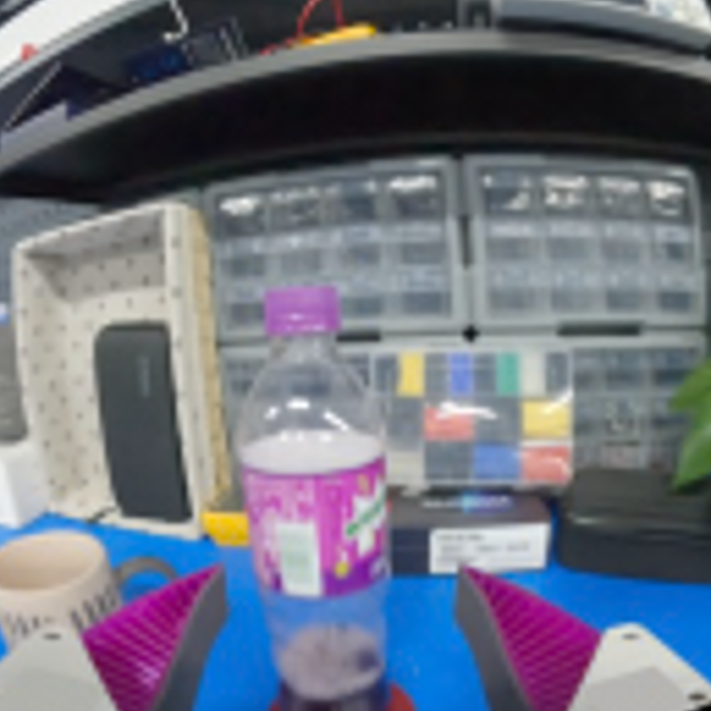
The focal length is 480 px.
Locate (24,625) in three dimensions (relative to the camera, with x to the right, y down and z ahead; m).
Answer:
(-0.195, 0.158, 0.200)

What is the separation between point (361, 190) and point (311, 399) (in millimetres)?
360

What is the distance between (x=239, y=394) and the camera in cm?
53.9

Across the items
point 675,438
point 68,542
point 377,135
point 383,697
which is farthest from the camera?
point 377,135

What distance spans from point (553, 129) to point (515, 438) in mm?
397

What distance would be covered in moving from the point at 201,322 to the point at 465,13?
41.3 centimetres

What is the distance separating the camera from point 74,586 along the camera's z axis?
22.3cm

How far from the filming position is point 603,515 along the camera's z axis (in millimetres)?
334

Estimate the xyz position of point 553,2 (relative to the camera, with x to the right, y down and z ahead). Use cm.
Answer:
(15.5, -27.3, 26.7)

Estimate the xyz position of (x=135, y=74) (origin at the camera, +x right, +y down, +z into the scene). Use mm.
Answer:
(-305, -407, 546)

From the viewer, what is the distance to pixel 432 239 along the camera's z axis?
18.58 inches

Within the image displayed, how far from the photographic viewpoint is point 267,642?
300 millimetres

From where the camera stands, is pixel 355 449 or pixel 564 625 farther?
pixel 355 449

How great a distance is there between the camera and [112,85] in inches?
21.84

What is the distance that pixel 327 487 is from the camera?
16.7 centimetres

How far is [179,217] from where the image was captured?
439 mm

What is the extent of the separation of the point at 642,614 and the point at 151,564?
363 mm

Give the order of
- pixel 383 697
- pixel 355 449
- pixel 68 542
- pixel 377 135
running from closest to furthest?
1. pixel 355 449
2. pixel 383 697
3. pixel 68 542
4. pixel 377 135

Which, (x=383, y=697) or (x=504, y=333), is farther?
(x=504, y=333)

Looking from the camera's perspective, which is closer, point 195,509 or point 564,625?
point 564,625

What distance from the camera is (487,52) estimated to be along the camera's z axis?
31.9cm

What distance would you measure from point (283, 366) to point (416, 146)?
532 millimetres

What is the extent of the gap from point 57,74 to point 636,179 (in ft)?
2.33
